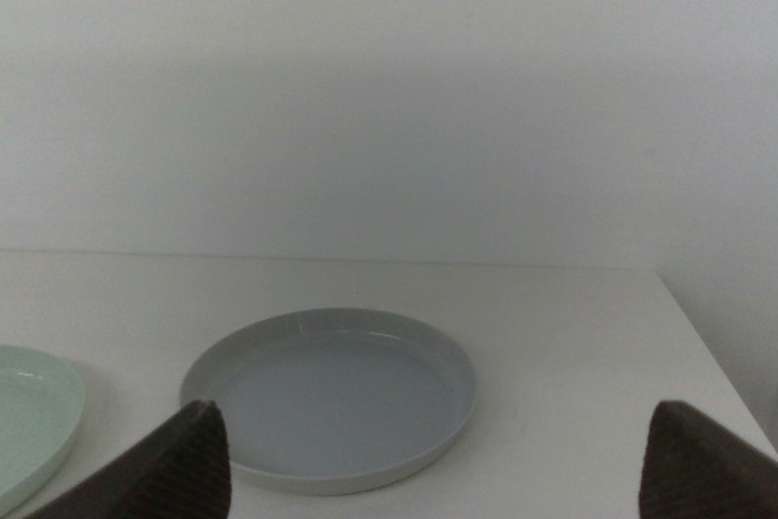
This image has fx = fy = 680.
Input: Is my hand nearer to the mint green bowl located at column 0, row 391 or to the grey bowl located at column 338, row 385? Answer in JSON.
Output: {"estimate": "grey bowl"}
